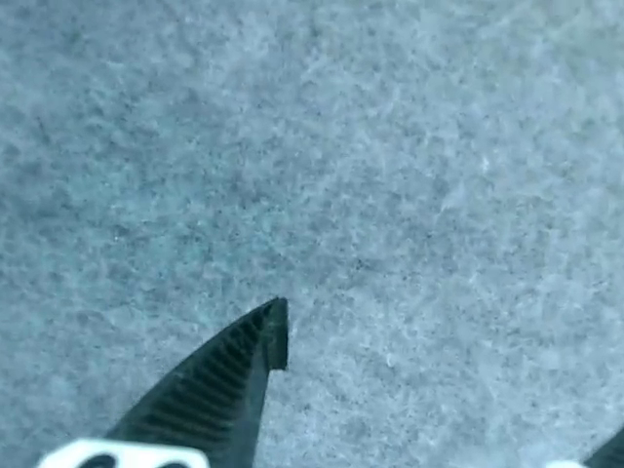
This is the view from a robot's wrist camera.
How far away from the viewer does the surface at (x=475, y=323) sit, in millimetres? 145
Tell me the distance between the camera and the surface at (x=246, y=330). Use millimetres. 112
Is the surface at (x=125, y=301) out past 260 mm from the camera? Return a boolean. false
The surface at (x=570, y=36) to the surface at (x=246, y=330), how far, in millimetres? 140
What's the z-distance of the surface at (x=453, y=121) from the camera, in millimetres? 144
Camera-to-surface at (x=61, y=163) range, in millimetres? 138
Report the depth value at the surface at (x=136, y=207). Use millimetres. 140
distance from the surface at (x=125, y=301) to the surface at (x=453, y=121), in millimetres? 120
